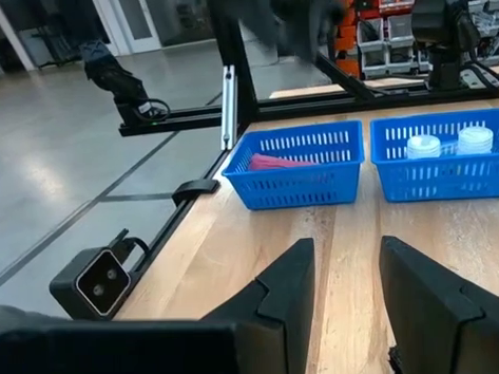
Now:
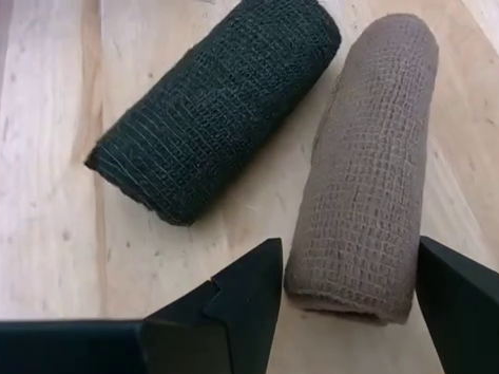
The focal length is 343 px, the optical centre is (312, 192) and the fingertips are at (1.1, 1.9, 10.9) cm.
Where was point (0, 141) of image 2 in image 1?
[324, 332]
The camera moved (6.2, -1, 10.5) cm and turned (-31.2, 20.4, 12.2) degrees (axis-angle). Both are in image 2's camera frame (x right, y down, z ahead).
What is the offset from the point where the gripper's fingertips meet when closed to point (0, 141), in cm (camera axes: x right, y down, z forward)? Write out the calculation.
Match in image 1: (324, 332)
Lens distortion: small
With the camera's turn undone = (324, 332) rotated by (31.2, -20.4, -12.2) degrees = (208, 147)
Shift in x = 208 - 0 = 208 px
Pixels from centre = 208 - 312 = -104 px
Depth = (focal length * move right - pixels from centre * move ahead) / shift = (343 * 6.2 - (-104) * 10.5) / 208 = (2126.6 - (-1092)) / 208 = 3218.6 / 208 = 15.5 cm
Right of the camera ≈ -14.3 cm
Down from the camera ≈ -2.4 cm
From the fingertips = (right, down, depth) - fingertips = (-14.3, -2.4, 15.5) - (1.1, 1.9, 10.9) = (-15.4, -4.3, 4.6) cm
Would the fingertips close on that exact spot? no
